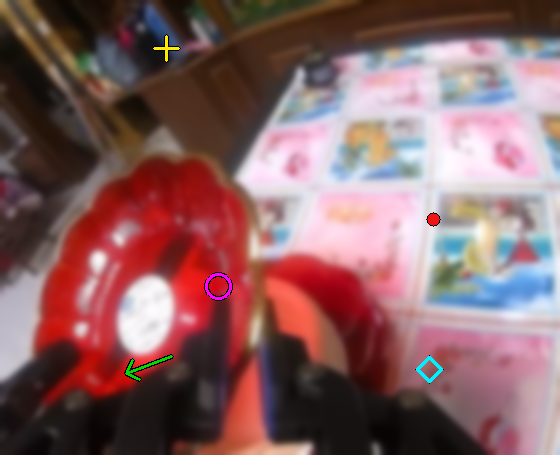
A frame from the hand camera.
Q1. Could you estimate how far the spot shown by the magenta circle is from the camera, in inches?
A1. 5.9 in

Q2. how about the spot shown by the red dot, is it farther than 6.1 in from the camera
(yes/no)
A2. Yes

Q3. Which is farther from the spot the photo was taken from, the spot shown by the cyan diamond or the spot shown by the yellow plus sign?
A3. The spot shown by the yellow plus sign

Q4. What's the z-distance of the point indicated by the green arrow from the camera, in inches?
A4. 5.9 in

